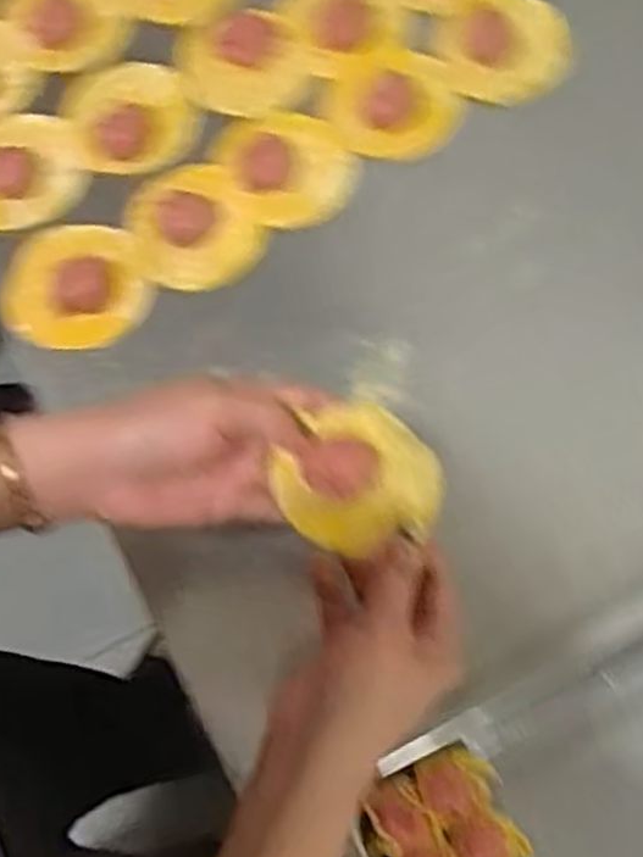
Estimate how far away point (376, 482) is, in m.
0.438
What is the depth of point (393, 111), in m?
0.616
